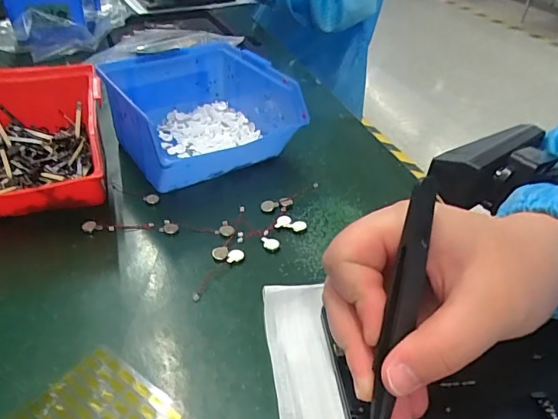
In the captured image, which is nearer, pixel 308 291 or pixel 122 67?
pixel 308 291

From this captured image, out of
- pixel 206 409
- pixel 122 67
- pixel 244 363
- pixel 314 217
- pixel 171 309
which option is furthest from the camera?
pixel 122 67

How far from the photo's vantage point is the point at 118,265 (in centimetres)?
26.5

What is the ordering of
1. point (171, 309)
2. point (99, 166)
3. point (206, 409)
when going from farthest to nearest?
point (99, 166)
point (171, 309)
point (206, 409)

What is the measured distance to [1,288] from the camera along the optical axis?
0.242 metres

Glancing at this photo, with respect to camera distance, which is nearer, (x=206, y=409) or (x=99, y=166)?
(x=206, y=409)

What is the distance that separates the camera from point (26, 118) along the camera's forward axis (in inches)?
13.61

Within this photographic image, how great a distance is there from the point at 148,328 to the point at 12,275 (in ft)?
0.317

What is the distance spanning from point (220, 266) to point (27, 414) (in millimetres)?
124

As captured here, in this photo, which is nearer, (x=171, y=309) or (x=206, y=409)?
(x=206, y=409)

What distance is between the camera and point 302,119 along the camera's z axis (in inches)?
13.35

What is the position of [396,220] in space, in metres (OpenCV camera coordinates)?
(0.049, 0.005, 0.191)

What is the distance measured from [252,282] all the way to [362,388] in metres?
0.097

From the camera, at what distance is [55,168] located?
31.4 cm

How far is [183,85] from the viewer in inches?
15.71

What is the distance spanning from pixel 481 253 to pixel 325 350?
0.088m

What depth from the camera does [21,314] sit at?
0.738 ft

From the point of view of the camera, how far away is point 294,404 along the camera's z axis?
0.639 feet

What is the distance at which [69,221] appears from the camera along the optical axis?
296 millimetres

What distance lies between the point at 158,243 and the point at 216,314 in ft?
0.229

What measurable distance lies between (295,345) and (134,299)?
9.4 cm

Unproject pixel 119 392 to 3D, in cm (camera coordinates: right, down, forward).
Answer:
(-7.4, 8.5, 19.6)

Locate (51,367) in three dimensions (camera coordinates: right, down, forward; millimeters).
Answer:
(-110, 77, 203)
